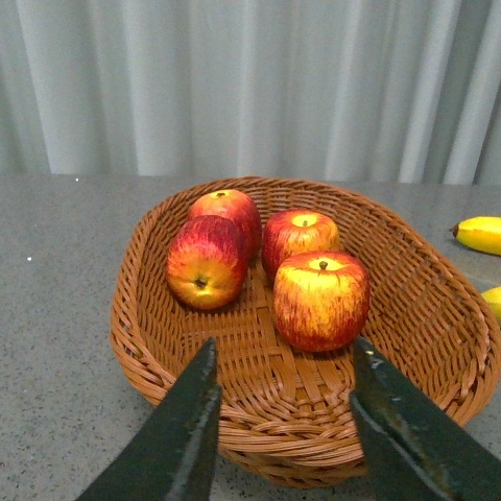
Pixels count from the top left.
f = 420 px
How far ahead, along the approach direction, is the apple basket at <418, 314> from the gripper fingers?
15.9 cm.

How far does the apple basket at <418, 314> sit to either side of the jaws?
11.9 cm to the right.

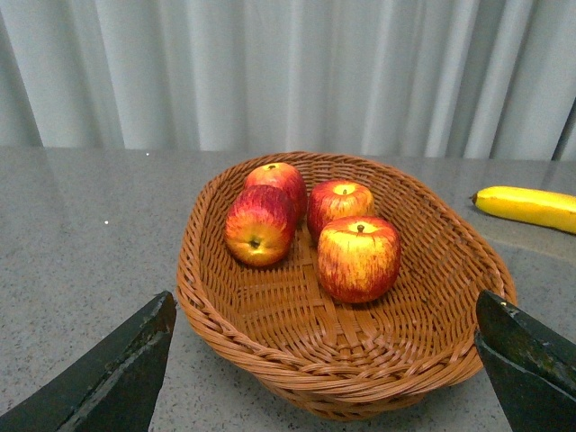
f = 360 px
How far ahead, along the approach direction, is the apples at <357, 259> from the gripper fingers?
13.5 cm.

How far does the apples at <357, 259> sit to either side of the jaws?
4.2 cm to the right.

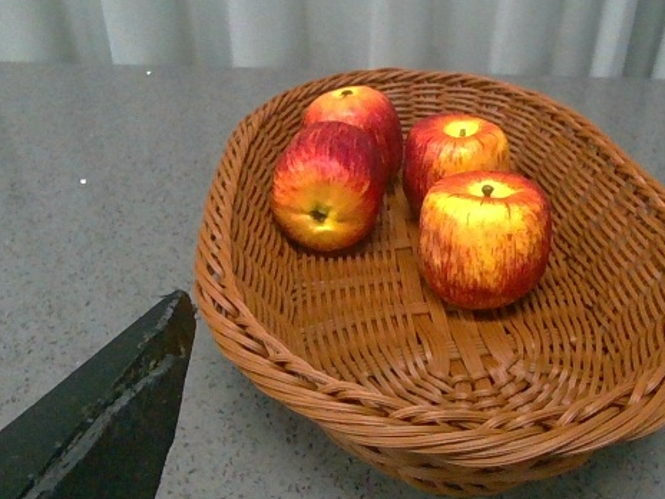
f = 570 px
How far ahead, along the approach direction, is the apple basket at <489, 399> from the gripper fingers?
8.7 cm.

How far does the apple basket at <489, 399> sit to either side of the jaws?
4.1 cm to the right.

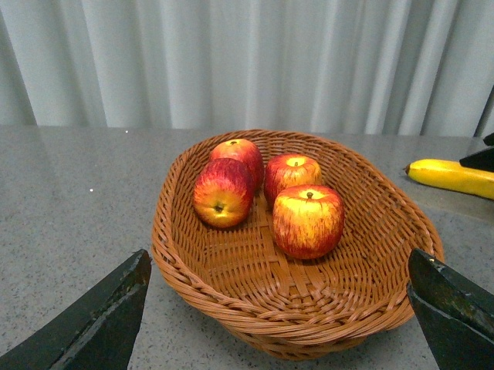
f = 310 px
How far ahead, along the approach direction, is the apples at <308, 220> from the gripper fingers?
13.5 cm.

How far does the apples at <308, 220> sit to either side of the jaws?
4.3 cm to the right.

